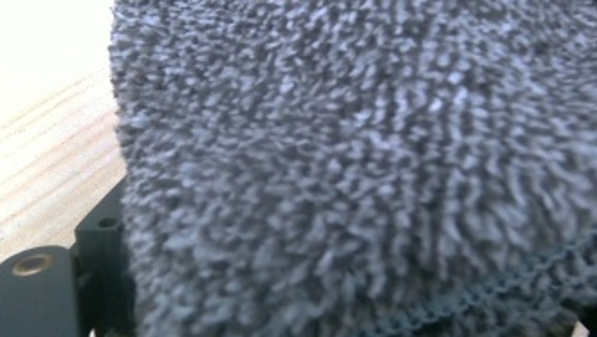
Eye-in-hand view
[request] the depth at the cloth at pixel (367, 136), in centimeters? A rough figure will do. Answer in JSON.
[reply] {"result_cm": 5}
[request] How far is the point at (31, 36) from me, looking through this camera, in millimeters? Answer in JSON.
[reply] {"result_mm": 134}
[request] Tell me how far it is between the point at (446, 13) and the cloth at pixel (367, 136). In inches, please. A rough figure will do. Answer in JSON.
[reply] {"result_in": 1}
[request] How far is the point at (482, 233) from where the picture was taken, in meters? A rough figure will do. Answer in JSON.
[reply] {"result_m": 0.05}
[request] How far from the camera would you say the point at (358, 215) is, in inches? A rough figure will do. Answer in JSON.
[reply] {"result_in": 2}
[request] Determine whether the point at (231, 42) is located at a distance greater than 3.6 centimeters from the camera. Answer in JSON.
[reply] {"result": true}
